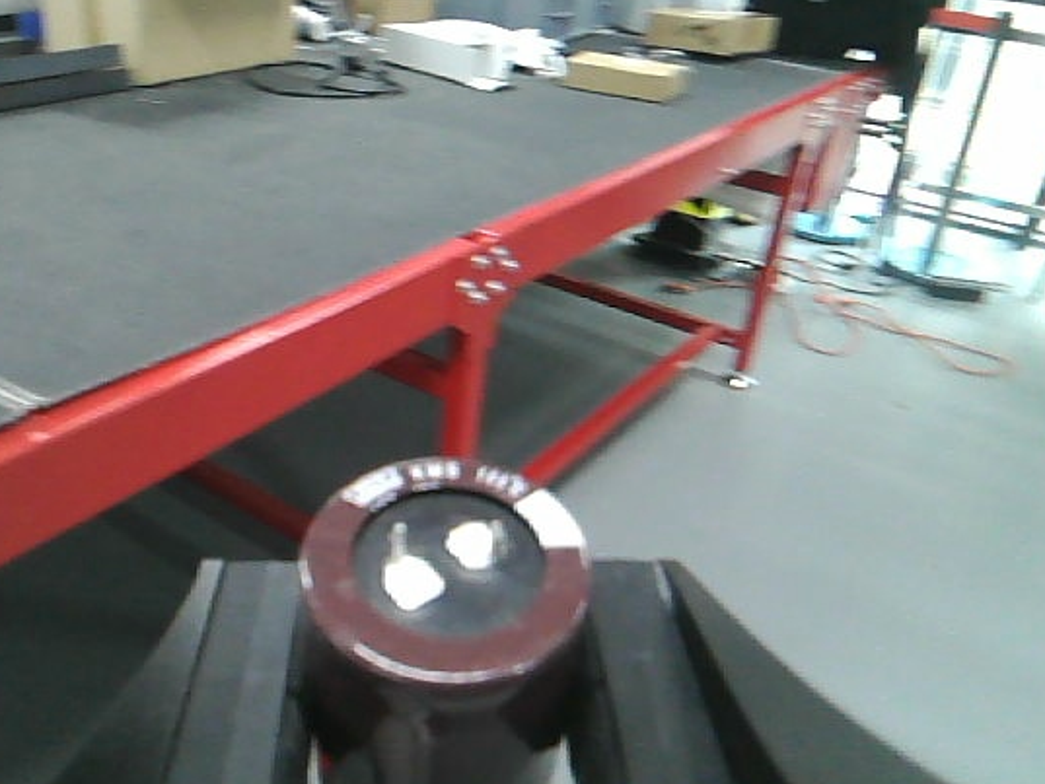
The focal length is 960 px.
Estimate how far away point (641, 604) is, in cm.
10.6
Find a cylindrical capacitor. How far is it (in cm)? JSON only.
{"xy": [446, 580], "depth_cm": 10.4}
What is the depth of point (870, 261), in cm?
334.2
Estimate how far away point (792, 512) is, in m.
2.029
